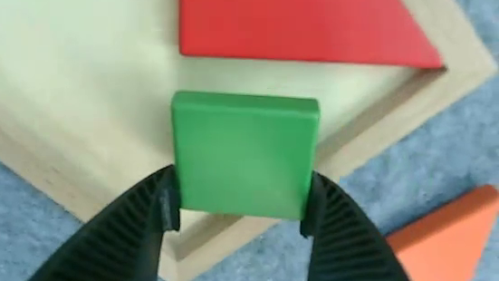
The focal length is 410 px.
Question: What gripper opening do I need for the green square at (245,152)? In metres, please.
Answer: roughly 0.035 m

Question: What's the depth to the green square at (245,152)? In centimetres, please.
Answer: Depth: 10.4 cm.

